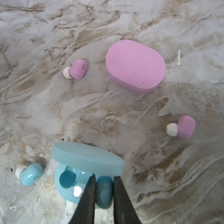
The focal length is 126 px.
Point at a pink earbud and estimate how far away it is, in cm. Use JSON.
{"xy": [78, 68], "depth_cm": 13.6}
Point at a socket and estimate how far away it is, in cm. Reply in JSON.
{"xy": [67, 178], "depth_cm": 11.8}
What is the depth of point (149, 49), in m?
0.121
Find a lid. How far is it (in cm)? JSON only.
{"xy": [87, 159], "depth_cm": 8.5}
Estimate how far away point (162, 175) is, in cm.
12.8
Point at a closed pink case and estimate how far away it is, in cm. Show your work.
Location: (136, 65)
Endpoints: (107, 52), (162, 80)
Apparent size = √((162 − 107)² + (80 − 52)²) = 62 px
Real size ≈ 5.8 cm
Distance from the camera = focal length × real size ÷ apparent size = 126 × 5.8 ÷ 62 = 11.8 cm
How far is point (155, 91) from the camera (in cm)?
14.0
